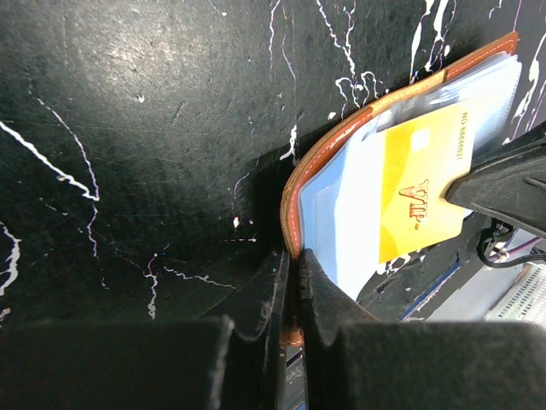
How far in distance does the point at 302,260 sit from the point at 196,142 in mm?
51

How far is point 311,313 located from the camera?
80mm

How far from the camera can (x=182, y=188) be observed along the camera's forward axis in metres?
0.11

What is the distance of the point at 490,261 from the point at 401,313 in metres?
0.14

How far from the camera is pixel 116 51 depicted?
0.261 ft

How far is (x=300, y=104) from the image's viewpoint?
0.391 ft

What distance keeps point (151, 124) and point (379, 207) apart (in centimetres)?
10.7

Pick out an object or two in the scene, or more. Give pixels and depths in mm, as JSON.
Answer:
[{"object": "yellow-gold plastic VIP card", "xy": [421, 184], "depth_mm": 168}, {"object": "brown leather fold-over card holder", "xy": [345, 205], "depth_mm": 144}]

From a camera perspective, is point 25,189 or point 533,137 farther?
point 533,137

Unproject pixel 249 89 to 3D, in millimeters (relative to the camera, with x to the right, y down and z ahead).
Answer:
(-6, -32, 104)

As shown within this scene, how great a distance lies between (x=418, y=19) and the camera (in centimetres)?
13.6

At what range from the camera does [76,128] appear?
82mm

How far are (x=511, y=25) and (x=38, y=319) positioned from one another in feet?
0.79

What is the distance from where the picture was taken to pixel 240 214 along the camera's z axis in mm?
126

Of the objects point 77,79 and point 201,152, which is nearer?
point 77,79

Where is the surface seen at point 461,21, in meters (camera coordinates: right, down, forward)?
(0.083, -0.080, 0.155)

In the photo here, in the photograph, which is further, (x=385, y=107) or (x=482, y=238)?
(x=482, y=238)

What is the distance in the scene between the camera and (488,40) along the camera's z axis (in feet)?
0.58
